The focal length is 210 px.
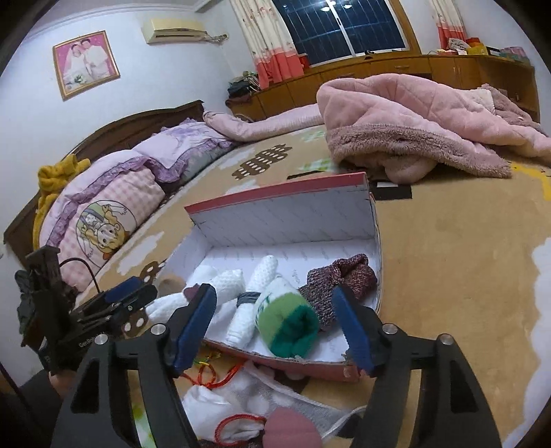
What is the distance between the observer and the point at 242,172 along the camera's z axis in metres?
0.702

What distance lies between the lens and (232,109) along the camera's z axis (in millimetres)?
2273

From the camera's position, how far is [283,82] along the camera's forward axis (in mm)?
1871

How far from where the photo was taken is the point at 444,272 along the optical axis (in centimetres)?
15.6

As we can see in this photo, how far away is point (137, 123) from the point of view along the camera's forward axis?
1265 mm

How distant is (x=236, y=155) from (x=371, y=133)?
31.58 inches

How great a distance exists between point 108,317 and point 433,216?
36.7cm

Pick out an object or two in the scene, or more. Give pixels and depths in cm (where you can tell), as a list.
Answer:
- pink robe [406, 117]: 25.9 cm
- green roll [288, 322]: 14.4 cm
- red string [210, 374]

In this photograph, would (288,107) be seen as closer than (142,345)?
No

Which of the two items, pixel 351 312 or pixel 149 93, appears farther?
pixel 149 93

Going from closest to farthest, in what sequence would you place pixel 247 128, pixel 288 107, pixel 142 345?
pixel 142 345 → pixel 247 128 → pixel 288 107

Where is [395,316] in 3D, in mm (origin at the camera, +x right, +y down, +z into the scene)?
(103, 74, 152)

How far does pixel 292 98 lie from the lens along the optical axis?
195.4 cm

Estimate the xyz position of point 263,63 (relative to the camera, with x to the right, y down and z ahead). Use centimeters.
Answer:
(-14.0, -196.8, 190.5)

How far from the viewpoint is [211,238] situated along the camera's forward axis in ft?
1.161

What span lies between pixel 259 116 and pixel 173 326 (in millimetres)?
2566

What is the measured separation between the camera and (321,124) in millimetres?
863

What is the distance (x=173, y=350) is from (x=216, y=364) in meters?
0.152
